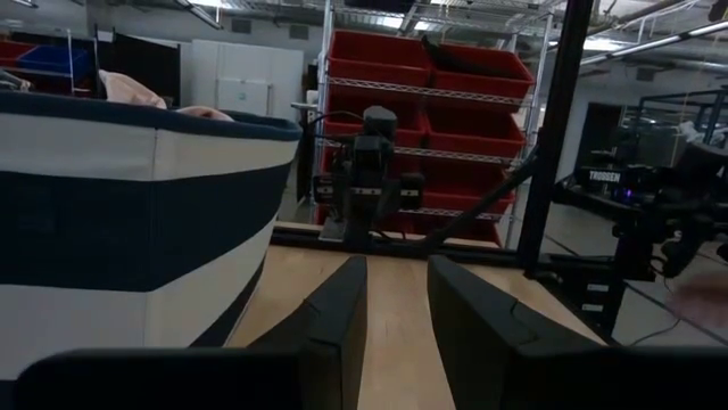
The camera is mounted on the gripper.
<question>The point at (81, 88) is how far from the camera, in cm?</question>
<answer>403.8 cm</answer>
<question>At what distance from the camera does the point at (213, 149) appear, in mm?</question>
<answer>224 mm</answer>
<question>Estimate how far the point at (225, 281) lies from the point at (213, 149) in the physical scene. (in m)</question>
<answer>0.128 m</answer>
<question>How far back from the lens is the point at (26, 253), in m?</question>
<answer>0.182 m</answer>
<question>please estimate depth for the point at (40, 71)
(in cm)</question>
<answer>390.8 cm</answer>
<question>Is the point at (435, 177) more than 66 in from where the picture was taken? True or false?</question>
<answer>true</answer>
